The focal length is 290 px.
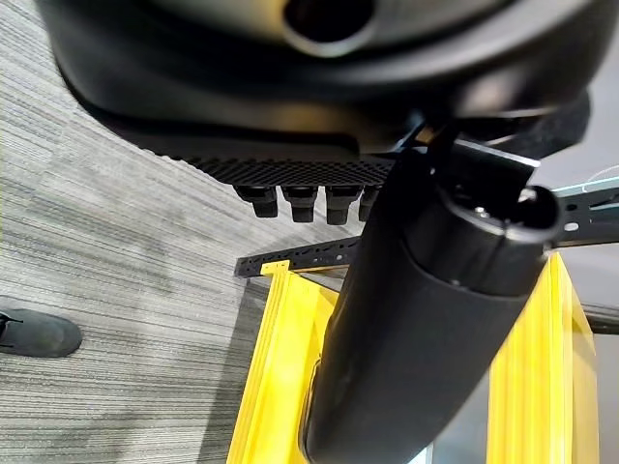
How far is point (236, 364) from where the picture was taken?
684mm

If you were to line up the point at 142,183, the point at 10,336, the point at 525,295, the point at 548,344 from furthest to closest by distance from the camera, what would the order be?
the point at 142,183 > the point at 10,336 > the point at 548,344 > the point at 525,295

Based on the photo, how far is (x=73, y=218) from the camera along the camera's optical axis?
514mm

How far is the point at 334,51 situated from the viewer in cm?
4.5

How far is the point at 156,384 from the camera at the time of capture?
57.2cm

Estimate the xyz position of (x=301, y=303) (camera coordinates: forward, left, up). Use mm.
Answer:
(571, 45, -119)

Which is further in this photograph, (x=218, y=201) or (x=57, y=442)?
(x=218, y=201)

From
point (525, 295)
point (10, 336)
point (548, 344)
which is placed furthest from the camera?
point (10, 336)

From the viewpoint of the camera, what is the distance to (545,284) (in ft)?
0.948

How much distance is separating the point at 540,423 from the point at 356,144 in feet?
1.036

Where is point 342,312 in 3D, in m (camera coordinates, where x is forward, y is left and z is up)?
(0.078, -0.005, -0.019)

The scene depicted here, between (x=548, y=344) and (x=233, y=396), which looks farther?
(x=233, y=396)

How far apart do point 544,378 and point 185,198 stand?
26.54 inches

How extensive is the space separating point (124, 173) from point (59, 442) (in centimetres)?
48.1

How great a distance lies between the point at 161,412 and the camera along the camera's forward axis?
57.3 cm

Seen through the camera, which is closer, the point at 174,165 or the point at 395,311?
the point at 395,311

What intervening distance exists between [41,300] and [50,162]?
0.235 m

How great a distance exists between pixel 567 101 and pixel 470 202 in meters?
0.021

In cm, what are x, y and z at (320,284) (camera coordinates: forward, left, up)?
(60.8, 0.8, -8.8)

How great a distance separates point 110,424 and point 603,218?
77.7 centimetres

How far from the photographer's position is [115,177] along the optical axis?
0.563 metres

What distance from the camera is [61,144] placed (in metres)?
0.514

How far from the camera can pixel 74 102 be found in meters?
0.533
